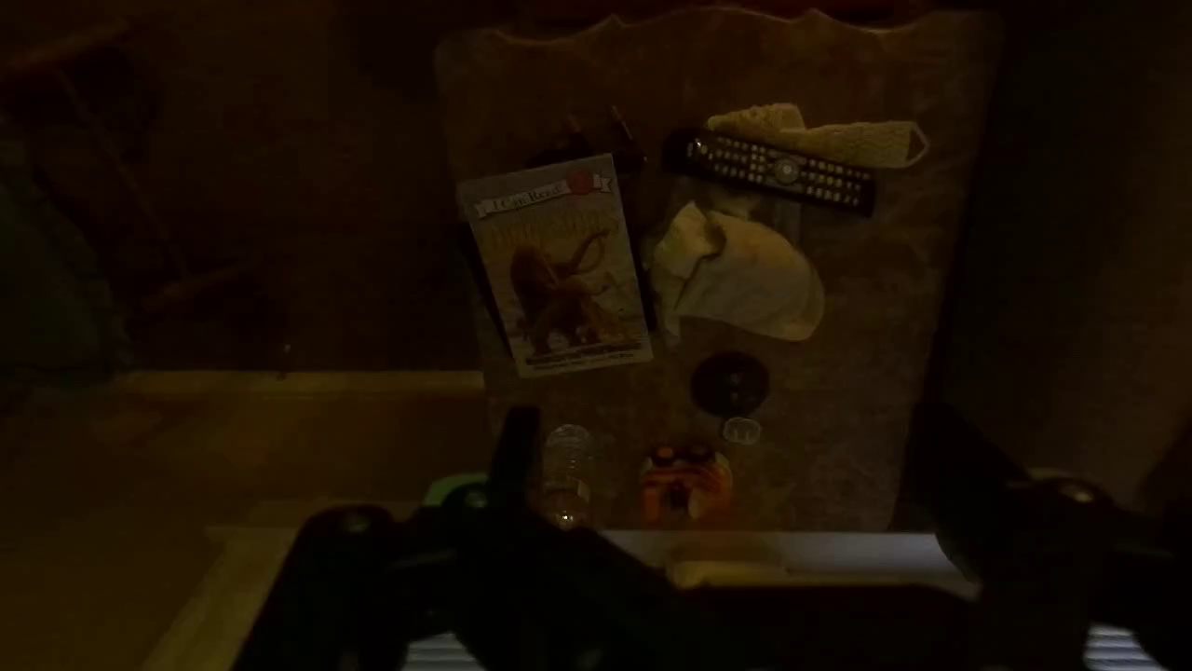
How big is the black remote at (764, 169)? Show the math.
True span ≈ 21.8 cm
Opposite edges: (664, 144), (875, 197)
Span in pixels = √((875 − 664)² + (197 − 144)²) = 218 px
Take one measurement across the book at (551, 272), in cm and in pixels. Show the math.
True span ≈ 15.1 cm
Opposite edges: (489, 285), (631, 256)
Span in pixels = √((631 − 489)² + (285 − 256)²) = 145 px
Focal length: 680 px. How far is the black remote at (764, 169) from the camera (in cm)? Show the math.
Distance from the camera = focal length × true span / span in pixels = 680 × 21.8 / 218 = 68.0 cm
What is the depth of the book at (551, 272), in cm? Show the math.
Distance from the camera = focal length × true span / span in pixels = 680 × 15.1 / 145 = 70.8 cm
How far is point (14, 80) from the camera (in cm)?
109.7
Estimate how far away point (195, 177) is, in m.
1.30
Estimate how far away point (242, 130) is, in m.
1.25
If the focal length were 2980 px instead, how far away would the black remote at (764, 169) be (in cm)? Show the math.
Distance from the camera = focal length × true span / span in pixels = 2980 × 21.8 / 218 = 298.0 cm
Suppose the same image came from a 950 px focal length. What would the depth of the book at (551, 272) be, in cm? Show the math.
Distance from the camera = focal length × true span / span in pixels = 950 × 15.1 / 145 = 98.9 cm
